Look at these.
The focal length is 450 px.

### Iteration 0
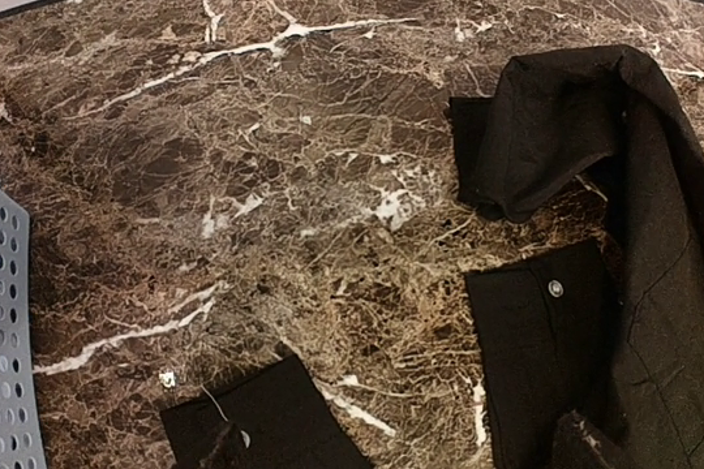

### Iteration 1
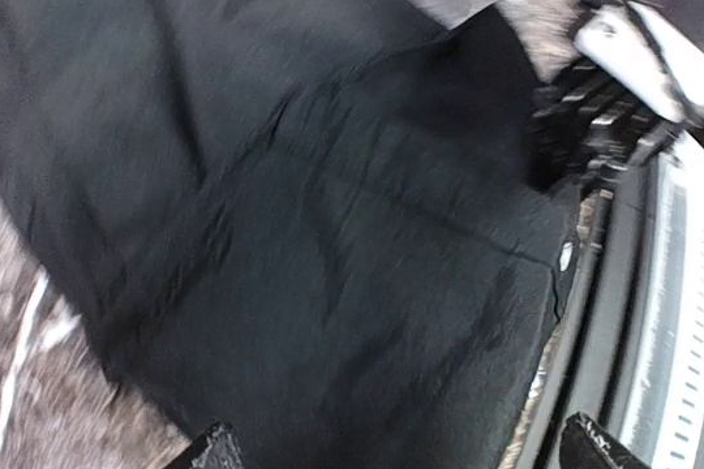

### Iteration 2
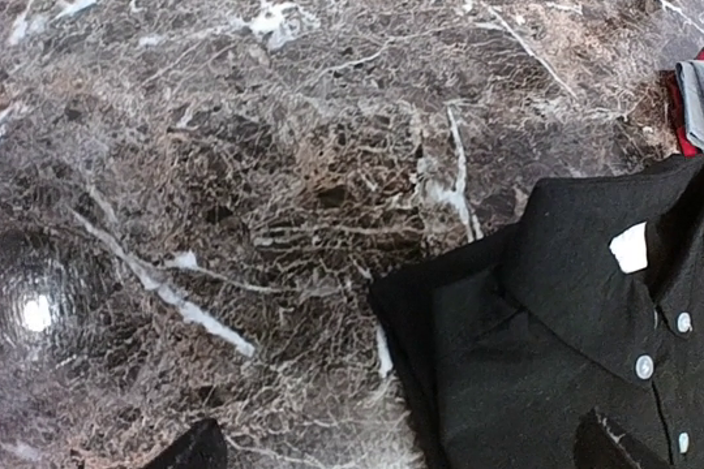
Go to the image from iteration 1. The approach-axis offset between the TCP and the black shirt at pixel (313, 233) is 11 cm.
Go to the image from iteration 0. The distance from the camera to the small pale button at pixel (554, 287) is 29 cm.
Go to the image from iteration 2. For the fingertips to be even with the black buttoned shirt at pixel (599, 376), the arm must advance 7 cm.
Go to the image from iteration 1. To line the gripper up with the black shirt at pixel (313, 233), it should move 4 cm to the left and 0 cm up.
